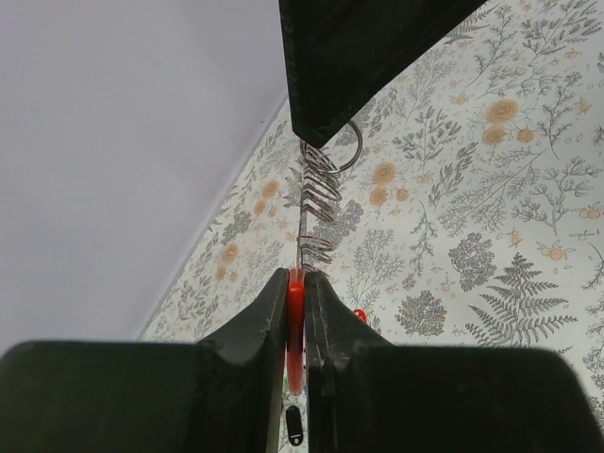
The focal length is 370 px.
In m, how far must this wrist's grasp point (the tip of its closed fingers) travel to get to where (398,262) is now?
0.374

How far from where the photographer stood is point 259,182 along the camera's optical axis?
747 millimetres

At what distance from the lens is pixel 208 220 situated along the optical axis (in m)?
0.795

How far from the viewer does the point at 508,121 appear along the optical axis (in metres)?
0.492

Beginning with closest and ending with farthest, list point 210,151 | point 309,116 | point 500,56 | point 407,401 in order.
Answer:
point 407,401
point 309,116
point 500,56
point 210,151

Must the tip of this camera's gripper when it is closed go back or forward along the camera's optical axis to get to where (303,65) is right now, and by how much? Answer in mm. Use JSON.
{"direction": "back", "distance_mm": 39}

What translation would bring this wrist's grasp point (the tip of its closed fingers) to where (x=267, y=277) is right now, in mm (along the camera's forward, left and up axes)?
(477, 59, -60)

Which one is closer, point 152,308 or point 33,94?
point 33,94

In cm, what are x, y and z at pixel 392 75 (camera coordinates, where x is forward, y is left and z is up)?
(11.1, -2.7, 4.8)

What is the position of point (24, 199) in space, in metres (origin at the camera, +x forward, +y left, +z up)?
(0.575, 0.445, 0.051)

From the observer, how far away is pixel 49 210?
0.603 m

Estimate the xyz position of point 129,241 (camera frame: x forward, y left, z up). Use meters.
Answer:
(0.713, 0.341, -0.018)

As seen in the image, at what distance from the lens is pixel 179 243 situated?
2.588 ft

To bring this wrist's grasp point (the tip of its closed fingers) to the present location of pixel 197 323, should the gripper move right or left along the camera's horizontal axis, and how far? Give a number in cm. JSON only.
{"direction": "left", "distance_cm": 19.3}

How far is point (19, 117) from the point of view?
54.0 cm

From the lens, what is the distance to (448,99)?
56.4cm

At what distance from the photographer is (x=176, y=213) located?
762 millimetres

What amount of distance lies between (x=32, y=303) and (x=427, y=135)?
2.349ft

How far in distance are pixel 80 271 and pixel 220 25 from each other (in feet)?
1.745

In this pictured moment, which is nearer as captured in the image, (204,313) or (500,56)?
(500,56)

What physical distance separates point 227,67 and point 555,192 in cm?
61.7

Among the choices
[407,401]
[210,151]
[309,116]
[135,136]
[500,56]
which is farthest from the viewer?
[210,151]

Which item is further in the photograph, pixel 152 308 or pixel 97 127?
pixel 152 308

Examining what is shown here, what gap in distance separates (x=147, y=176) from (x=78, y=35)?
0.809 ft

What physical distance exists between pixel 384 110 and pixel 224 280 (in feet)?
1.375

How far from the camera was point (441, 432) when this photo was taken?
29 mm

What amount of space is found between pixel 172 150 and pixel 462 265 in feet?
1.844
